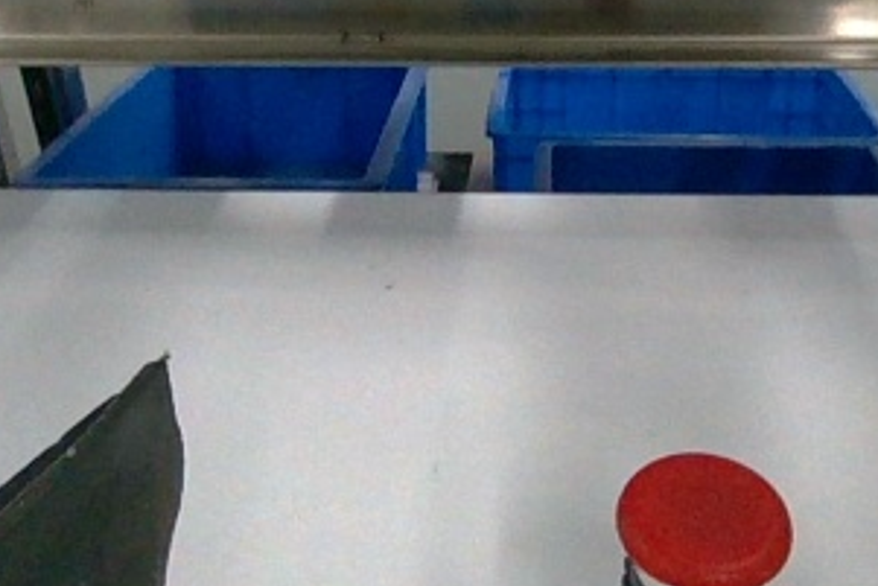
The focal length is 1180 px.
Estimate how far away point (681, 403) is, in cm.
39.4
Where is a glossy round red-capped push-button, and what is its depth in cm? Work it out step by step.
Position in the image: (704, 523)
Endpoints: (623, 497), (789, 553)
Span in pixels = sqrt((789 - 623)^2 + (553 - 497)^2) = 175 px
Real span: about 3.7 cm
Depth = focal length * real span / span in pixels = 1180 * 3.7 / 175 = 24.9 cm
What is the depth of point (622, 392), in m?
0.400
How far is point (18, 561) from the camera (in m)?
0.079
